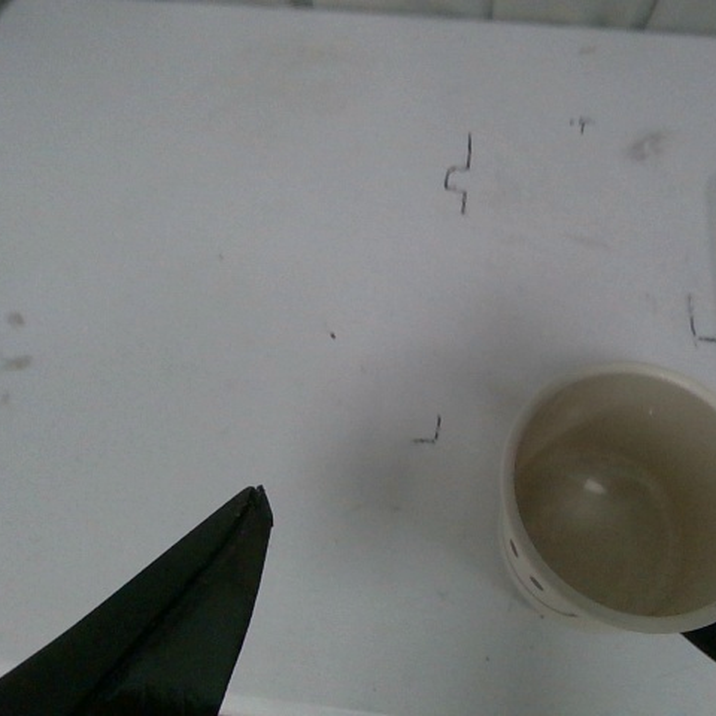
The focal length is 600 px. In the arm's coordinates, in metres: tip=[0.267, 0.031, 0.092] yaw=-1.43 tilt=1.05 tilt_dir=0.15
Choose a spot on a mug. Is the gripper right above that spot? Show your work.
Mug: pixel (636, 478)
Where the gripper would land: (462, 623)
Error right in the picture ≈ 0.083 m
Error up in the picture ≈ 0.062 m
Picture right, in the arm's axes = (cos(yaw), sin(yaw)) = (cos(-1.43), sin(-1.43)) = (0.140, -0.990)
Picture up, in the arm's axes = (-sin(yaw), cos(yaw)) = (0.990, 0.140)
Move = error right · picture right + error up · picture up = 0.083 · (0.140, -0.990) + 0.062 · (0.990, 0.140) = (0.073, -0.073) m
Goal = tip + move = (0.267, 0.031) + (0.073, -0.073) = (0.340, -0.042) m
Distance to move = √(0.073² + (-0.073)²) = 0.103 m
Lined up (within 0.02 m)? 0.103 ≥ 0.02, so no
